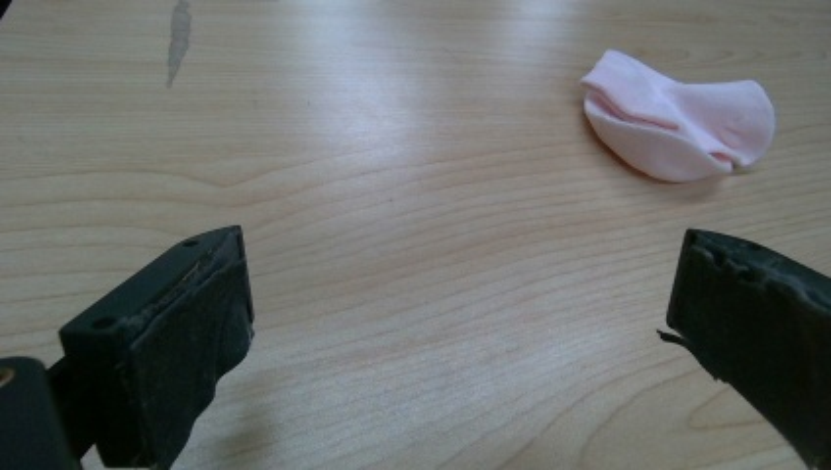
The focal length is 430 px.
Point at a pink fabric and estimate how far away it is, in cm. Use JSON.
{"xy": [688, 132], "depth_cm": 20.5}
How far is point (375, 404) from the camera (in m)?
0.111
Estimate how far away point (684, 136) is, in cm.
20.2
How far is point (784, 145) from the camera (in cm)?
24.8
